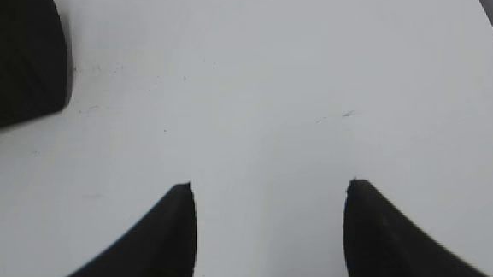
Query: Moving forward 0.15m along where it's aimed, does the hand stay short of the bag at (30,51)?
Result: Yes
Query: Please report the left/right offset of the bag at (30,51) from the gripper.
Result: 19.8cm to the left, roughly.
